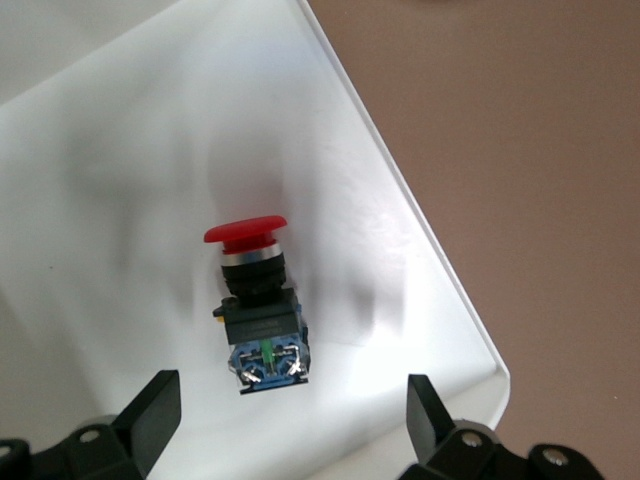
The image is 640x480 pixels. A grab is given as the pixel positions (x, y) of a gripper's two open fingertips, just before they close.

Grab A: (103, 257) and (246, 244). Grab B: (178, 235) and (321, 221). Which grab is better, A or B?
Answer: B

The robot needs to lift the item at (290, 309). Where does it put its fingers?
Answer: [[202, 307], [316, 287]]

